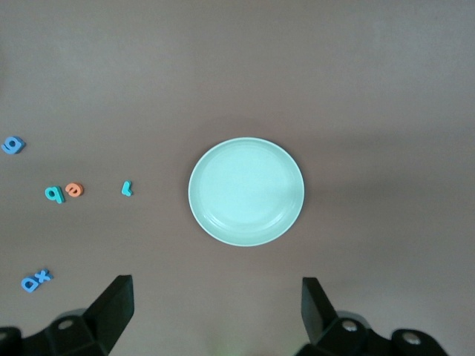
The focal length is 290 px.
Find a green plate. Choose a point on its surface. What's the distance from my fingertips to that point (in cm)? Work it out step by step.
Where the fingertips would meet: at (220, 283), depth ≈ 16.4 cm
Green plate: at (246, 191), depth ≈ 51.5 cm
Forward = object depth − fingertip depth = 51.5 − 16.4 = 35.1 cm
Right of the fingertips ≈ 2.4 cm
Down from the fingertips ≈ -3.7 cm
Distance = √(forward² + right² + down²) = √(35.1² + 2.4² + (-3.7)²) = 35.4 cm
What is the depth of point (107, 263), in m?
0.562
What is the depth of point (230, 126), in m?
0.482
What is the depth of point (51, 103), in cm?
47.2
